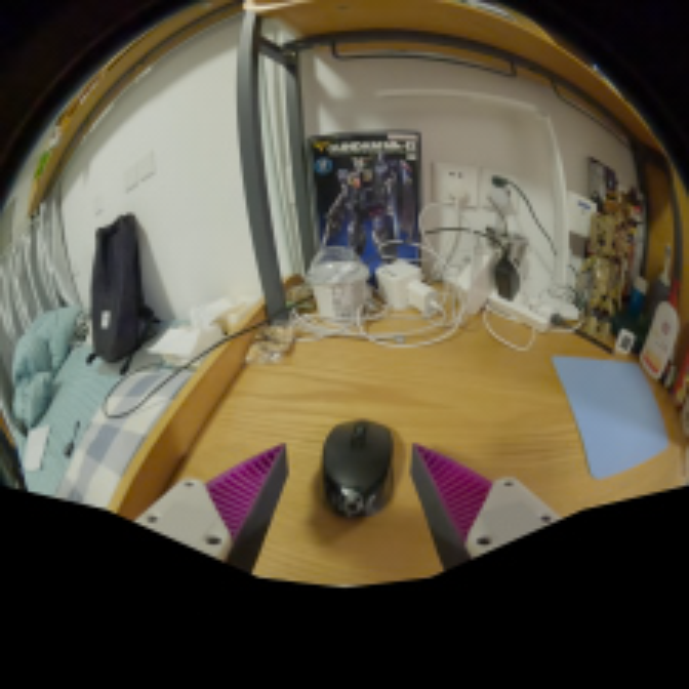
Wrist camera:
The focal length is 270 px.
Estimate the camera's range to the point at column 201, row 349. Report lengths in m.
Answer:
0.498
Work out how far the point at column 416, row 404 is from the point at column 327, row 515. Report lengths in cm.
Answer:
15.1
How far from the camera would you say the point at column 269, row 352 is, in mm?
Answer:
363
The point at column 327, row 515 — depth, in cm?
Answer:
19.3
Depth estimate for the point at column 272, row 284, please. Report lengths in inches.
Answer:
15.4
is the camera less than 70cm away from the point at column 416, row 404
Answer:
yes
